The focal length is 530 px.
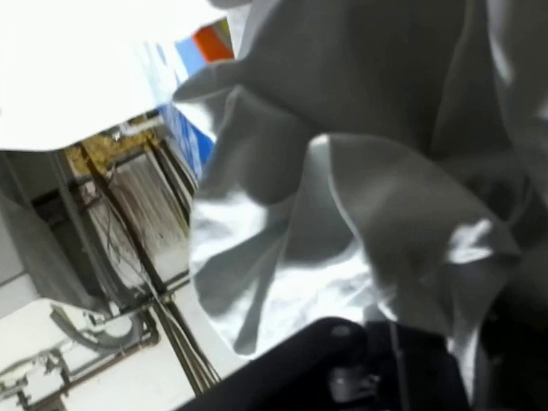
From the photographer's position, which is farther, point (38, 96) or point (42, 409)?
point (42, 409)

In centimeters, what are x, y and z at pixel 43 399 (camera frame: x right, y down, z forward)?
(-73.4, 62.6, 178.6)

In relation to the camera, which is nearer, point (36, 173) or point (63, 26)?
point (63, 26)

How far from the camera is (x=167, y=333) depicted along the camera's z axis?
5.924 ft

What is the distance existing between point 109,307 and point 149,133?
2.084 ft

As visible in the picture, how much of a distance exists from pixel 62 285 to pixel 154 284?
335mm

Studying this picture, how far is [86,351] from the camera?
71.77 inches

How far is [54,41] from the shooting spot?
541mm

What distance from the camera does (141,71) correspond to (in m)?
0.641

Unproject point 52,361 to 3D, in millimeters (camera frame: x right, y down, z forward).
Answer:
(-708, 504, 1791)

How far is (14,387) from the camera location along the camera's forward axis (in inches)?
69.17

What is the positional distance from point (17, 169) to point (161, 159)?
483 millimetres

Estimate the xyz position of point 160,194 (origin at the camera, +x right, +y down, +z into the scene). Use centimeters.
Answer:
(-40.4, -3.9, 197.4)

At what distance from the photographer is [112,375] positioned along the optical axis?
5.922ft

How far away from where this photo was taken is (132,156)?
6.638ft

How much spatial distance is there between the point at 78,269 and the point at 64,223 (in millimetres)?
173

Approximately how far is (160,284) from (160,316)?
0.352 ft

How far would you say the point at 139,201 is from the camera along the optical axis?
1.974 metres

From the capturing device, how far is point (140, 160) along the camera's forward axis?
79.84 inches

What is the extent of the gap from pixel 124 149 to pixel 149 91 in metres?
1.381

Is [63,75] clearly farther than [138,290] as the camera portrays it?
No
